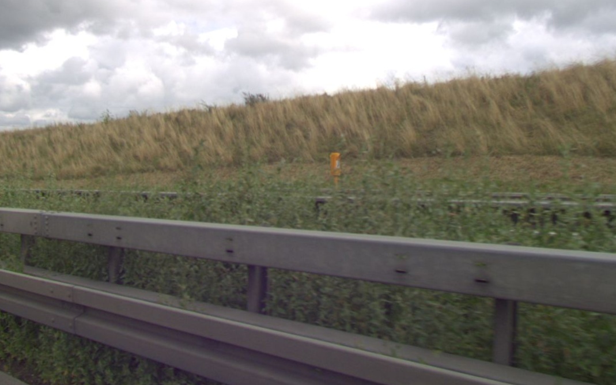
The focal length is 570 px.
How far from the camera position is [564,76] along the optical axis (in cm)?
2595

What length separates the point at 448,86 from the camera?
96.1ft

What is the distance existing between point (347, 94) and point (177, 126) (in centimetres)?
1356

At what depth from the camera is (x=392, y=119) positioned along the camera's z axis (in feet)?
93.7

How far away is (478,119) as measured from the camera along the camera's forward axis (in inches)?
1017

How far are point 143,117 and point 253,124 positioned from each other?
14.2m

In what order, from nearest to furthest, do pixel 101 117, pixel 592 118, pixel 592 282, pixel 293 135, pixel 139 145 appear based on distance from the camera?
pixel 592 282 < pixel 592 118 < pixel 293 135 < pixel 139 145 < pixel 101 117

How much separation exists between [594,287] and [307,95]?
115 feet

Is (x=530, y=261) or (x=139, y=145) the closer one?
(x=530, y=261)

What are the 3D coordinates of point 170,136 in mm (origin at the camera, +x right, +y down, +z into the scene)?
(-9555, -3746, 38891)

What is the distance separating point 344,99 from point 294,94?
451cm

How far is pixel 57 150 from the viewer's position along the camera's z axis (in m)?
46.4

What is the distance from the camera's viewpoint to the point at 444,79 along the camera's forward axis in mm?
31213

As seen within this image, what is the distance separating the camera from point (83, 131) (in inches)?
1924

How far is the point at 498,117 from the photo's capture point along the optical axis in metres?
25.4

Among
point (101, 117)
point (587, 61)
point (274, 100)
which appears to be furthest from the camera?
point (101, 117)

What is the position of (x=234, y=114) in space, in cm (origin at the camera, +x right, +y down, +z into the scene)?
(-484, -498, 3719)

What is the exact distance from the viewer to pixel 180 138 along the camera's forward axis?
36.6 metres

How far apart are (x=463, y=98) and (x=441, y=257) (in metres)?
26.7

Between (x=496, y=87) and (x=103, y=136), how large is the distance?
100 feet

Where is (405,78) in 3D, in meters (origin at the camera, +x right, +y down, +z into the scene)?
(5.15, -5.98, 31.15)

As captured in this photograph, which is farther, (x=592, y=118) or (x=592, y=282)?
(x=592, y=118)

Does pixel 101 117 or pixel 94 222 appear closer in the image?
pixel 94 222
